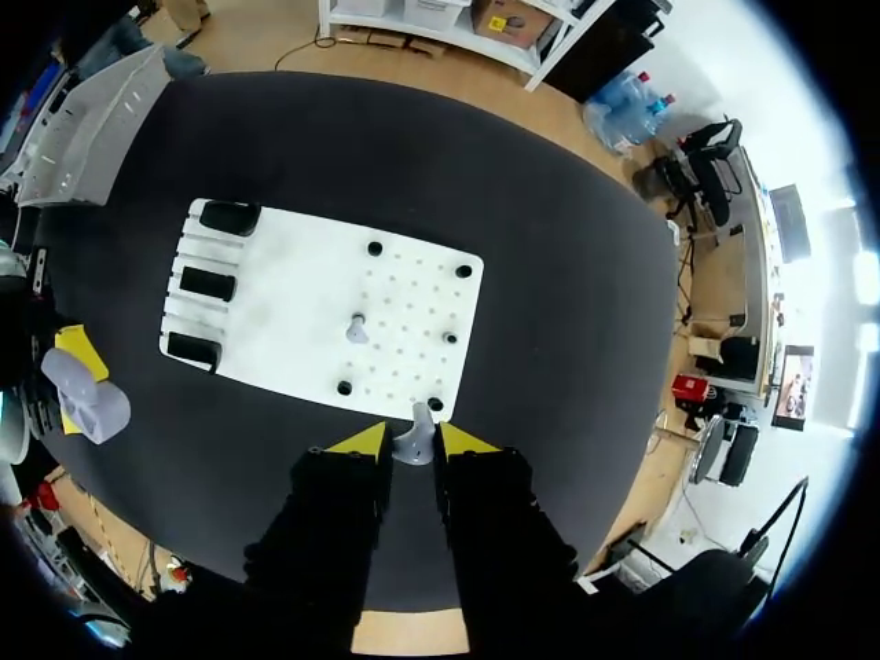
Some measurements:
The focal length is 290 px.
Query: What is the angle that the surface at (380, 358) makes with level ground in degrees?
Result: 0°
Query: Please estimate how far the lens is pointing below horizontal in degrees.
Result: 75°
